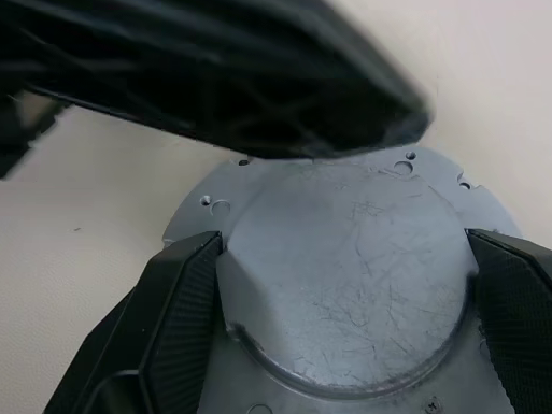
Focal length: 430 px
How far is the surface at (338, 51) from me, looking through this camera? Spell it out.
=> six centimetres
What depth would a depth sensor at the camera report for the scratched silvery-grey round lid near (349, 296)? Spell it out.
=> nine centimetres
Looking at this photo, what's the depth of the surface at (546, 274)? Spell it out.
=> seven centimetres
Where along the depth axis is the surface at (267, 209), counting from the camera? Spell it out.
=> ten centimetres
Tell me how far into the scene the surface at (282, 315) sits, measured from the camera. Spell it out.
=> nine centimetres
